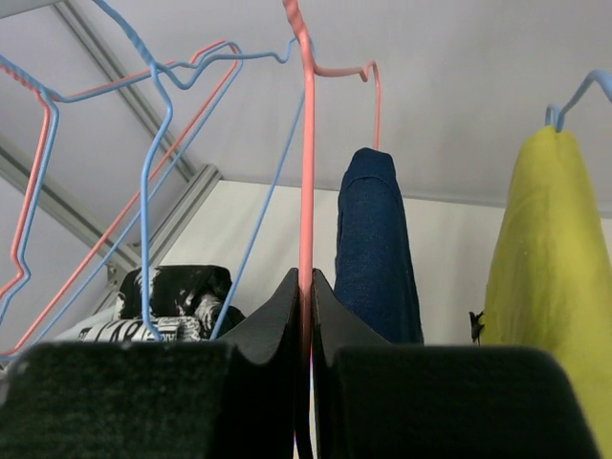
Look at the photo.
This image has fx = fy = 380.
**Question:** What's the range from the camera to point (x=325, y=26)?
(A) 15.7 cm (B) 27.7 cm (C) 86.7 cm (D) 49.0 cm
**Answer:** (D)

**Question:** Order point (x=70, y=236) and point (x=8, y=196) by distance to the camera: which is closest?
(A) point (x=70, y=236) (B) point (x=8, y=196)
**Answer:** (B)

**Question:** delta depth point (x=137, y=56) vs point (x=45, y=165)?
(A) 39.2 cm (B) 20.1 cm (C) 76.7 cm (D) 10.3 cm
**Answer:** (D)

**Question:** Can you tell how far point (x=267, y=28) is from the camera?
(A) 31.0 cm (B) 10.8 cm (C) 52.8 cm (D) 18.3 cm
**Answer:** (C)

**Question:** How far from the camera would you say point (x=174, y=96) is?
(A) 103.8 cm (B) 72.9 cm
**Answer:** (B)

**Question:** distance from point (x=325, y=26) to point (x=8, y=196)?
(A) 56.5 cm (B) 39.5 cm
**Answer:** (A)

